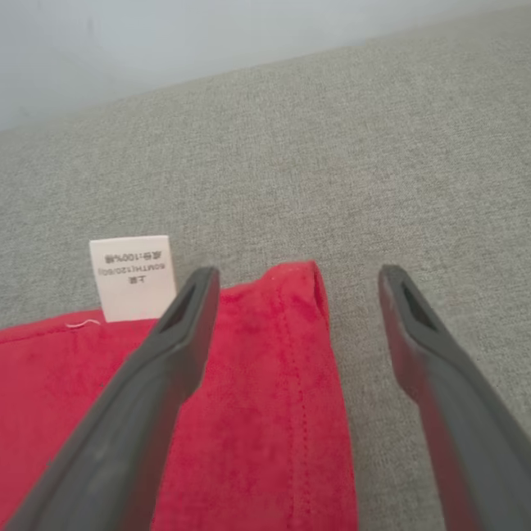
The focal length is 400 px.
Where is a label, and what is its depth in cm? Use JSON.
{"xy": [133, 276], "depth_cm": 13.0}
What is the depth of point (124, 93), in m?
0.401
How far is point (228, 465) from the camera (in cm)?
11.5
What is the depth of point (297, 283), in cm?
14.0
